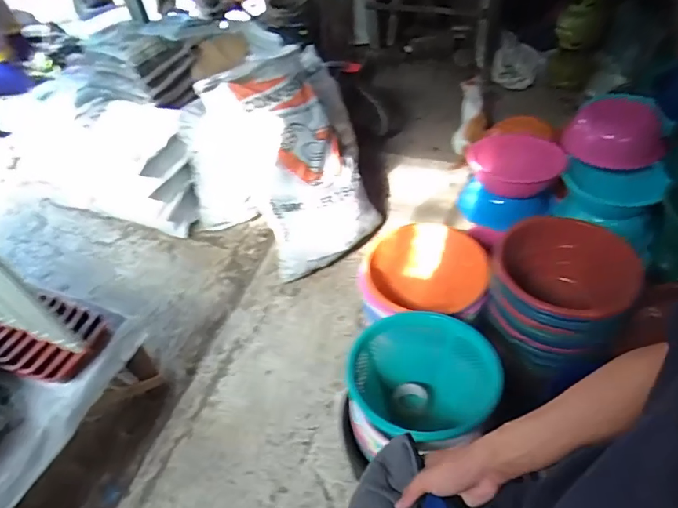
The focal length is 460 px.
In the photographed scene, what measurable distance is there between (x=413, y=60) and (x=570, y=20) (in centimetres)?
84.2

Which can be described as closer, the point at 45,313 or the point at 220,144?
the point at 45,313

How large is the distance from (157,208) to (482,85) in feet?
5.53

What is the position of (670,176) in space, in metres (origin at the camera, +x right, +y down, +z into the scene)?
(1.069, -0.249, 1.468)

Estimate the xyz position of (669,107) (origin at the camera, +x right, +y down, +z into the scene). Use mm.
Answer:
(1118, -498, 1540)

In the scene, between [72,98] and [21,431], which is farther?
[72,98]

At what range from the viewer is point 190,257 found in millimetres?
2046

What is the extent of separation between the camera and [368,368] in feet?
3.61

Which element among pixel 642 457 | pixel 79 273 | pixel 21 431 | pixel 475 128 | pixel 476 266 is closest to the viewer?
pixel 642 457

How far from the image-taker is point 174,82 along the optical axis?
2050 millimetres

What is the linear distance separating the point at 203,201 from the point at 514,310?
1442mm

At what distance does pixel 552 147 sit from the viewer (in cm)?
171.9

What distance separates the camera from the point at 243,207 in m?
2.07

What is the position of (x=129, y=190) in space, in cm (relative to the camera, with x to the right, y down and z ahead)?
(-91.2, -27.4, 197.8)

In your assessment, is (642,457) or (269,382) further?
(269,382)

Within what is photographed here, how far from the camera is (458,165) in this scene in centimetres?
225.7

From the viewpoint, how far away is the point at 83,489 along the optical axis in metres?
1.40

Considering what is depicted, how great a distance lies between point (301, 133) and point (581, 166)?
101.7 centimetres

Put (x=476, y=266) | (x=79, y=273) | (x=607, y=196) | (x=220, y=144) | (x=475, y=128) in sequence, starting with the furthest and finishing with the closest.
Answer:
(x=475, y=128) → (x=79, y=273) → (x=220, y=144) → (x=607, y=196) → (x=476, y=266)

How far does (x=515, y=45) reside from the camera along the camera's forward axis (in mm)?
2338

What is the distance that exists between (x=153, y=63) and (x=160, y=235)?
75.6cm

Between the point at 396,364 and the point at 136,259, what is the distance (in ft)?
4.65

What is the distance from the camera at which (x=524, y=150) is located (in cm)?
172.3
